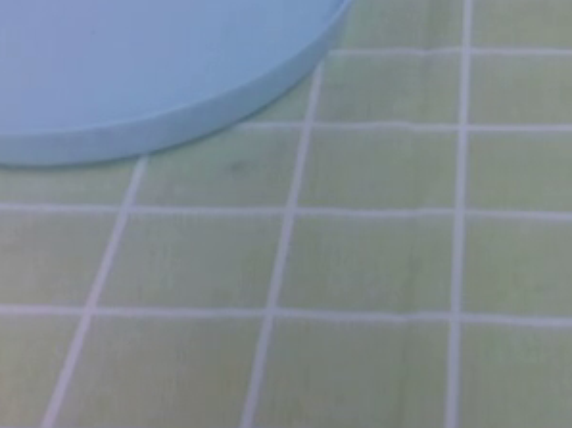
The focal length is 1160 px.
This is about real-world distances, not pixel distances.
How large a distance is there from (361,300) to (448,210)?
0.04 metres

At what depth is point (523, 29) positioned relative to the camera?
40.7cm

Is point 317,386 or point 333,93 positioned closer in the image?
point 317,386

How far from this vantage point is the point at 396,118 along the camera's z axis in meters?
0.38

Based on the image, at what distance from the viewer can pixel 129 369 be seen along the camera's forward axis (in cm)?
30.5

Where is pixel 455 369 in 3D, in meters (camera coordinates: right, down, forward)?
(0.043, 0.040, 0.293)

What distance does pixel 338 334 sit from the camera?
0.31 meters

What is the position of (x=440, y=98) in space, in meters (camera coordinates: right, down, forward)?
(0.051, -0.038, 0.380)

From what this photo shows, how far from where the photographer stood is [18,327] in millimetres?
321

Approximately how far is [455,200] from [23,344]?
0.420ft

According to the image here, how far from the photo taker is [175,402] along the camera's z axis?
295 mm

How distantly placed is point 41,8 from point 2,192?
0.339ft

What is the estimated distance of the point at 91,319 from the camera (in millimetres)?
320

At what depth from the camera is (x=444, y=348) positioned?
0.30 meters

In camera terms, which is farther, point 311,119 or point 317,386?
point 311,119

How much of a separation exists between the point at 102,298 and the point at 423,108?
0.12 metres

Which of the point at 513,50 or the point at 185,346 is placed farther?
the point at 513,50

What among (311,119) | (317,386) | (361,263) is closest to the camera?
(317,386)

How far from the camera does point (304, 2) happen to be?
0.43m

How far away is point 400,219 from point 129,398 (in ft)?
0.31

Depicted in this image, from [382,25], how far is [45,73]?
11.8 cm

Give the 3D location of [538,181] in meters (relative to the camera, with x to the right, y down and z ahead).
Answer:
(0.076, -0.010, 0.345)

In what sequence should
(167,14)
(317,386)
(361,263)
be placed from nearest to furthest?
(317,386) < (361,263) < (167,14)
